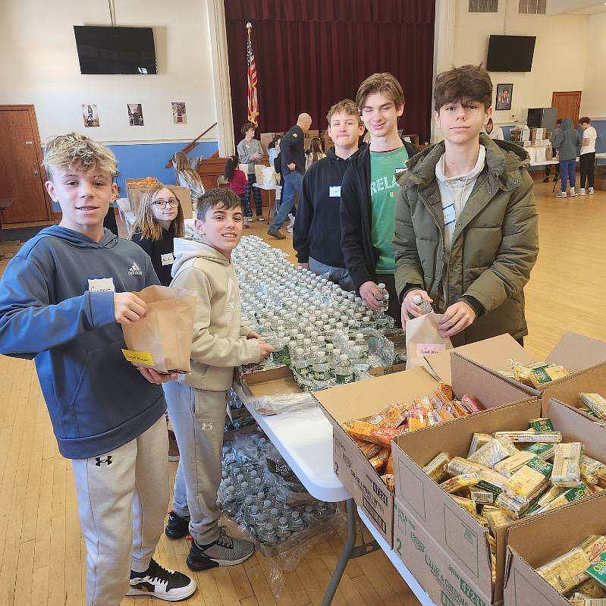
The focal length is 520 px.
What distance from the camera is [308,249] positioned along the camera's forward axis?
3207 mm

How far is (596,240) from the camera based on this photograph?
720cm

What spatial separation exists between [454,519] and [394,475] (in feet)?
0.68

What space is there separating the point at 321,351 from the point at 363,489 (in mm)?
671

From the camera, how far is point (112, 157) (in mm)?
1521

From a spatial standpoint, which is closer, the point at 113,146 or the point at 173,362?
the point at 173,362

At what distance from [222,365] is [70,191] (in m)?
0.71

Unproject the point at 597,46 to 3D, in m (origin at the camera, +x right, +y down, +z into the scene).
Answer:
(8.08, -7.04, 14.22)

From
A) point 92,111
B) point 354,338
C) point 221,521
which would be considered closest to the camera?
point 354,338

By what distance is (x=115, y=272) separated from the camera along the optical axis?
4.98ft

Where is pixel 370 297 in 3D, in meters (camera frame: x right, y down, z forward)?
(0.30, -0.02, 2.29)

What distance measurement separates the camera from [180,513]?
7.46 feet

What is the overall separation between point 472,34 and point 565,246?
8546mm

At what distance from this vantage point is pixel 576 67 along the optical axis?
567 inches

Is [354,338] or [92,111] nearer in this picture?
[354,338]

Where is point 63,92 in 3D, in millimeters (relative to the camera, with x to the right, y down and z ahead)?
(-4771, -4198, 10312)

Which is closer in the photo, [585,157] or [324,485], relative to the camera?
[324,485]

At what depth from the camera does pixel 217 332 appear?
5.97 ft

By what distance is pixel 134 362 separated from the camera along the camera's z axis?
4.41ft

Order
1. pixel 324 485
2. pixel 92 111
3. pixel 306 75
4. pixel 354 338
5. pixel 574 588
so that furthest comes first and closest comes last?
pixel 306 75
pixel 92 111
pixel 354 338
pixel 324 485
pixel 574 588

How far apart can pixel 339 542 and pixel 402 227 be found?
1.36 metres

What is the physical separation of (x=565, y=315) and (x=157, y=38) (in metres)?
9.69

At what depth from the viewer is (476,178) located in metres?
1.81
